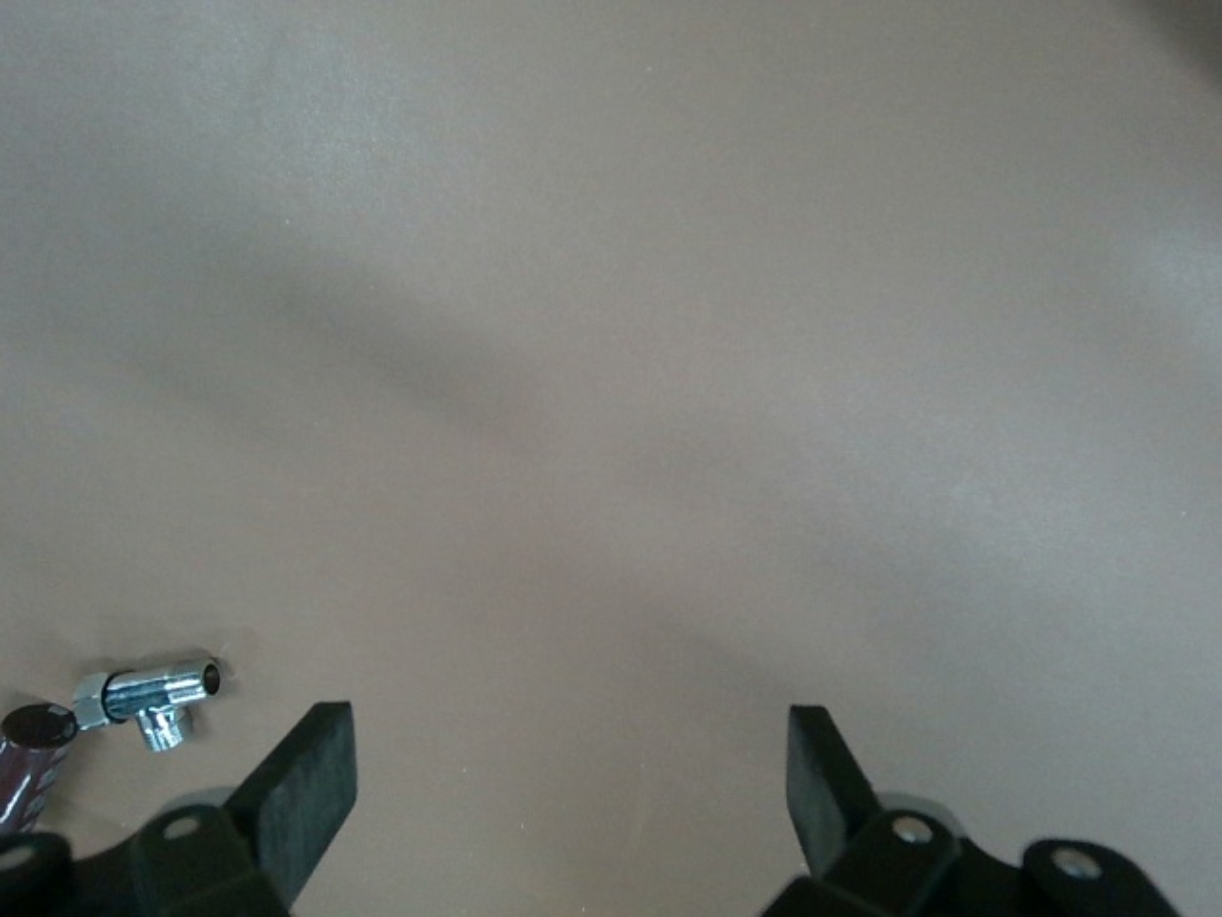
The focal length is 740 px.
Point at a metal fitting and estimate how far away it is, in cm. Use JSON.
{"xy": [155, 696], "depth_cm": 33.3}
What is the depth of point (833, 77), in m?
0.30
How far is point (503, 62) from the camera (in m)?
0.29
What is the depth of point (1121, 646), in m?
0.35
